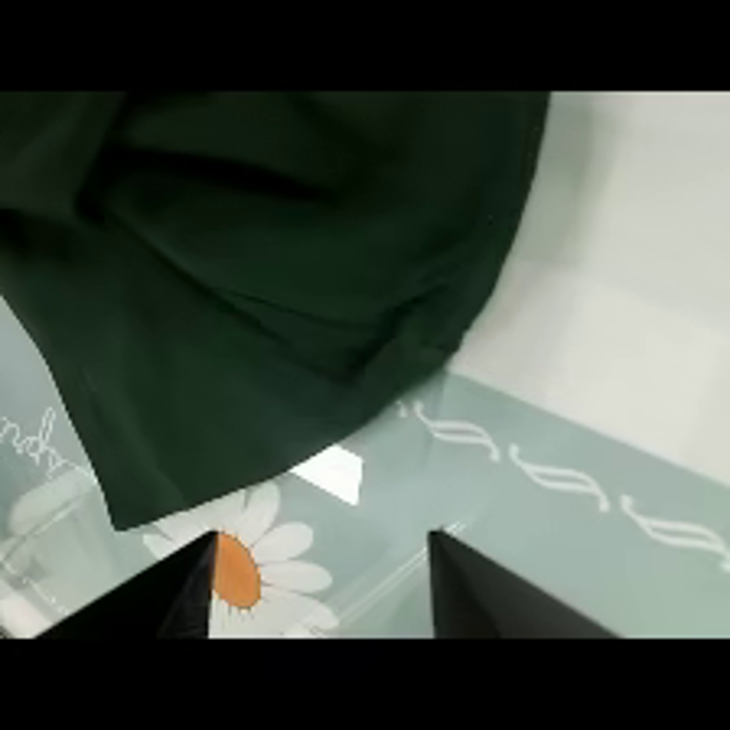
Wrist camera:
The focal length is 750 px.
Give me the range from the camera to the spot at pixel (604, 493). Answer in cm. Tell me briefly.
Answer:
The depth of the spot at pixel (604, 493) is 22.2 cm.
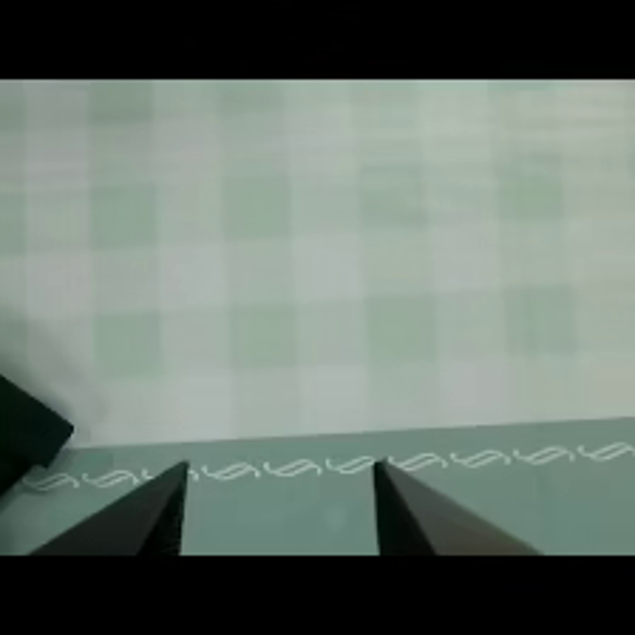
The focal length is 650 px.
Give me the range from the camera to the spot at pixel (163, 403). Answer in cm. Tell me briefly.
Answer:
The depth of the spot at pixel (163, 403) is 38.4 cm.
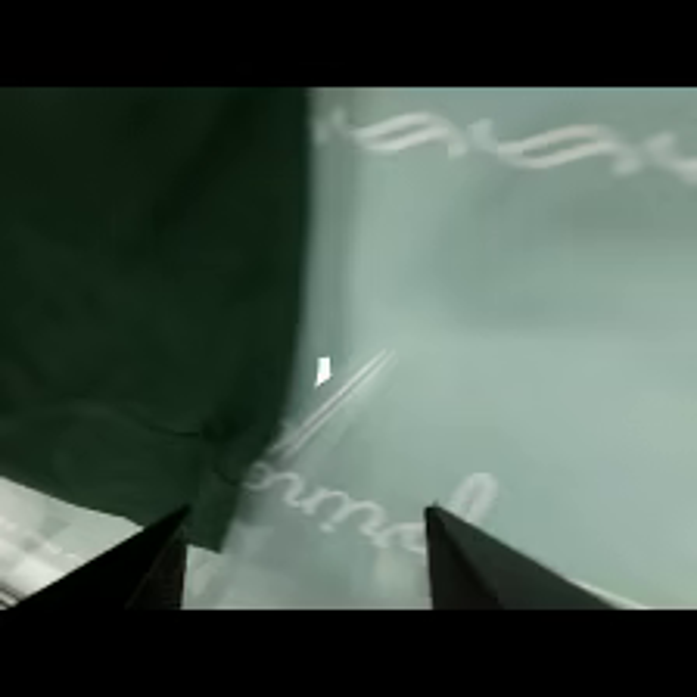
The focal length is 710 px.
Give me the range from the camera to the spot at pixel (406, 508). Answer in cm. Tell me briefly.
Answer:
The depth of the spot at pixel (406, 508) is 25.0 cm.
